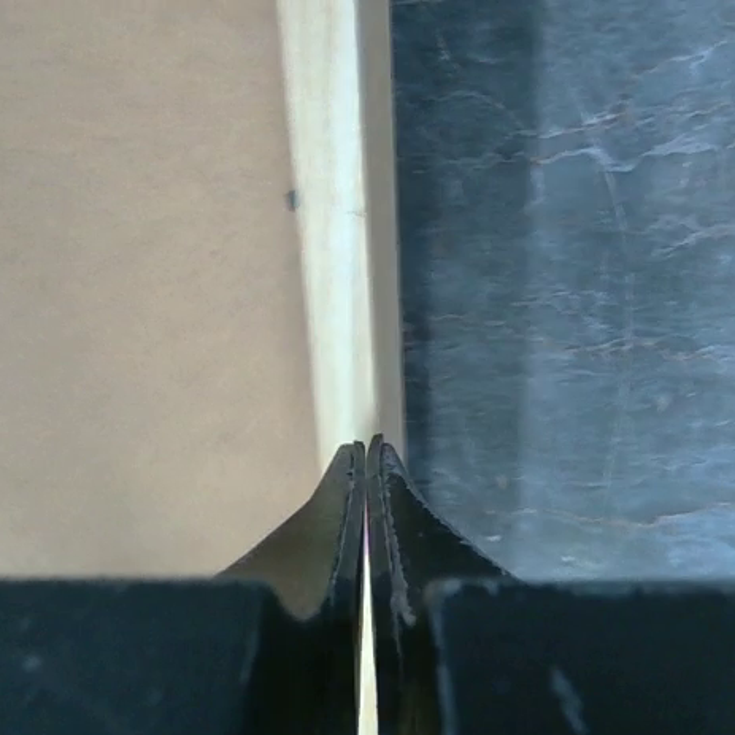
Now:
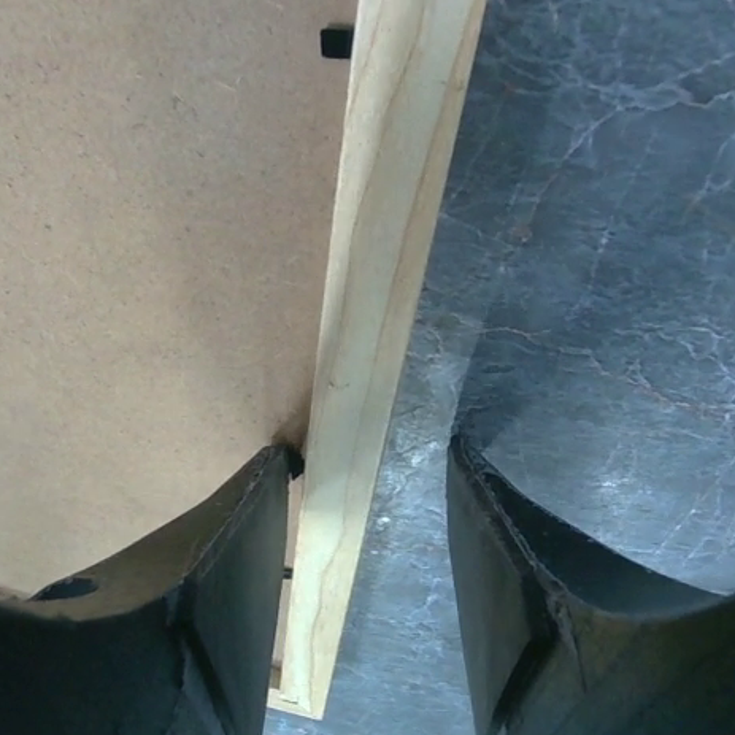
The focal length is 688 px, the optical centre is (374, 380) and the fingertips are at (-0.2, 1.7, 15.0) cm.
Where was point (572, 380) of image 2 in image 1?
[499, 345]
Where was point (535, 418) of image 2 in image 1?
[486, 379]
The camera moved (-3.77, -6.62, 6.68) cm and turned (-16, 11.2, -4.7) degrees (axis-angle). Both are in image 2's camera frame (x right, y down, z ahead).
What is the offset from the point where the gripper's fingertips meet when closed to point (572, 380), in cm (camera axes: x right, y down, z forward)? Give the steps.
In image 1: (499, 345)
Lens distortion: small
With the camera's turn undone = (499, 345) rotated by (16, -11.2, 4.7) degrees = (376, 152)
Parallax in y = 152 − 380 = -228 px
Pixels from centre = 152 − 380 = -228 px
Depth = (focal length × move down − pixels from centre × move ahead) / parallax = (688 × (-6.62) − (-228) × 6.68) / (-228) = (-4554.56 − (-1523.04)) / (-228) = -3031.52 / (-228) = 13.3 cm
Right of the camera = (x − centre x) × depth / focal length = (572 − 374) × 13.3 / 688 = 3.8 cm
Down from the camera = (y − centre y) × depth / focal length = (380 − 380) × 13.3 / 688 = 0.0 cm
Offset = (right, down, depth) − fingertips = (3.8, 0.0, 13.3) − (-0.2, 1.7, 15.0) = (4.0, -1.7, -1.7) cm
Between the fingers? no
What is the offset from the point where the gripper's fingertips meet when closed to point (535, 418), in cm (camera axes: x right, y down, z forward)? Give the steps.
In image 1: (486, 379)
Lens distortion: small
With the camera's turn undone = (486, 379) rotated by (16, -11.2, 4.7) degrees = (359, 187)
Parallax in y = 187 − 418 = -231 px
Pixels from centre = 187 − 380 = -193 px
Depth = (focal length × move down − pixels from centre × move ahead) / parallax = (688 × (-6.62) − (-193) × 6.68) / (-231) = (-4554.56 − (-1289.24)) / (-231) = -3265.32 / (-231) = 14.1 cm
Right of the camera = (x − centre x) × depth / focal length = (535 − 374) × 14.1 / 688 = 3.3 cm
Down from the camera = (y − centre y) × depth / focal length = (418 − 380) × 14.1 / 688 = 0.8 cm
Offset = (right, down, depth) − fingertips = (3.3, 0.8, 14.1) − (-0.2, 1.7, 15.0) = (3.5, -0.9, -0.9) cm
Between the fingers? maybe
